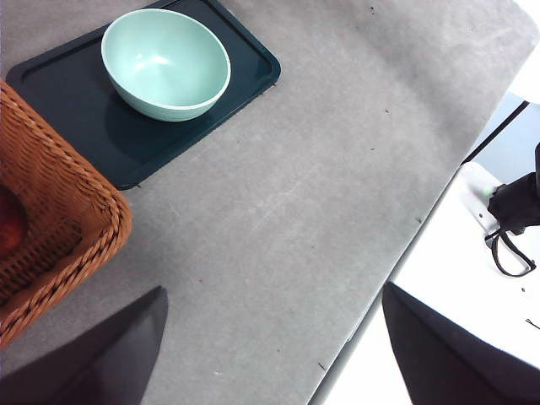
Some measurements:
Q1. If you want to line up with the dark red fruit seen at (9, 223), is it a left or a right move?
A1. left

Q2. How far forward of the tool tip is the dark red fruit seen at (9, 223), along the tool axis?
A2. 5.7 in

Q3. Distance from the end of the fingers to the basket seen at (77, 219), please.
A3. 10.4 in

